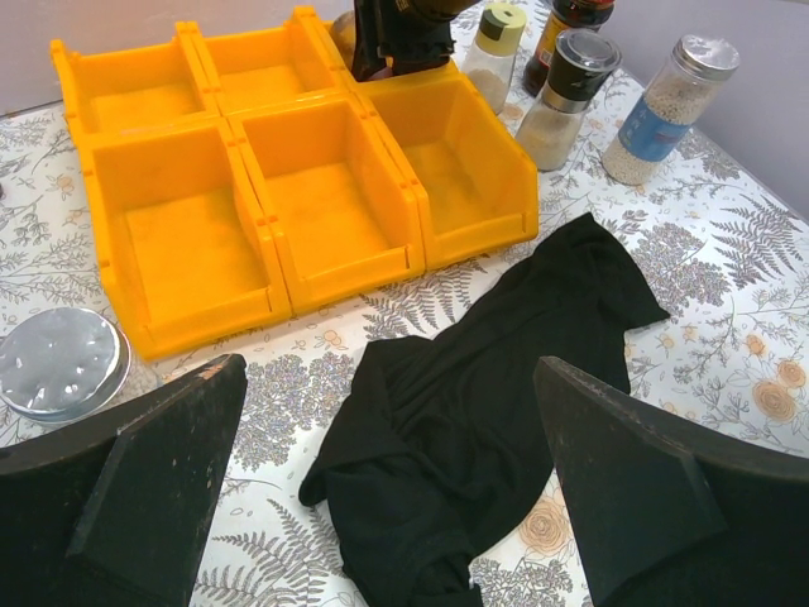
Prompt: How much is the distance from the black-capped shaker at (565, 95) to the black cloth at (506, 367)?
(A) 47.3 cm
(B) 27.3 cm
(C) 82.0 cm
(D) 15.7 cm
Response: B

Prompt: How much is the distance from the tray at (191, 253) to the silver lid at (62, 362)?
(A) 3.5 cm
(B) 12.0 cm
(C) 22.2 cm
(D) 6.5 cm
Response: C

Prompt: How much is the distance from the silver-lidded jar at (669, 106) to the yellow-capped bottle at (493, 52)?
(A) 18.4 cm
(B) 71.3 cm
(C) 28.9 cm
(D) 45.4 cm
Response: A

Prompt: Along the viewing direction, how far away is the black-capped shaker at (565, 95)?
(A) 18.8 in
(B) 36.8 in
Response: A

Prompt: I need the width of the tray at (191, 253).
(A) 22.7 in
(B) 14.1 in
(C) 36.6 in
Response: B

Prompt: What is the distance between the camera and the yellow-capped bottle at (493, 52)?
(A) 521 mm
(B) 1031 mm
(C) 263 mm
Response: A

